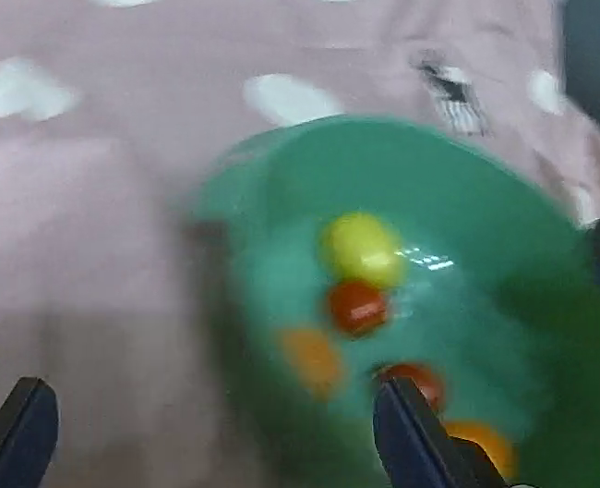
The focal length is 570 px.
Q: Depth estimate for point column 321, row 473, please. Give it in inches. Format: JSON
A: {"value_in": 7.2}
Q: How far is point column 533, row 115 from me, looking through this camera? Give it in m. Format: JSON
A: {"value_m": 0.594}
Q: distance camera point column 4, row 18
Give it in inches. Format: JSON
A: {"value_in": 13.7}
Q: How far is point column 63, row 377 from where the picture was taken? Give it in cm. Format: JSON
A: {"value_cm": 19.6}
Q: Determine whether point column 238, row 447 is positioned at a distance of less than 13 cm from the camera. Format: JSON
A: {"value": false}
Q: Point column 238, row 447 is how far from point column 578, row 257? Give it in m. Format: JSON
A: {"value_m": 0.208}
